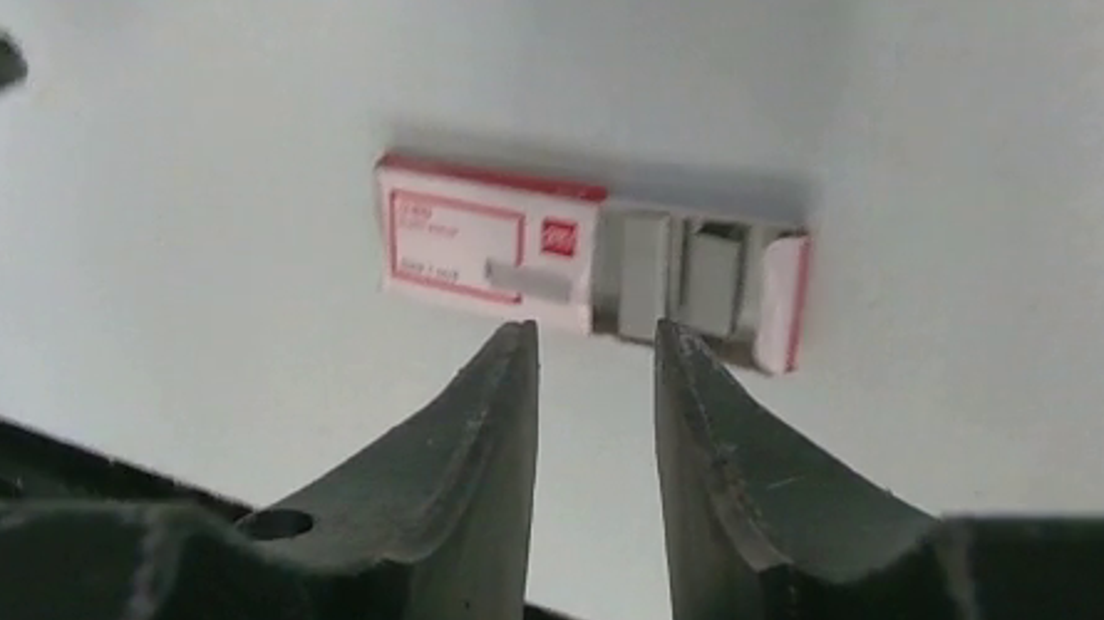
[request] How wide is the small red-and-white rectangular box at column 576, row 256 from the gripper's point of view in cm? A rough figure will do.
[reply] I'd put it at 4 centimetres.
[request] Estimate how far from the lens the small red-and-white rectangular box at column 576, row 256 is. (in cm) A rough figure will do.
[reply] Close to 26 centimetres.
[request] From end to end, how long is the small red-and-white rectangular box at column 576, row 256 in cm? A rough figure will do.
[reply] 12 centimetres, roughly.
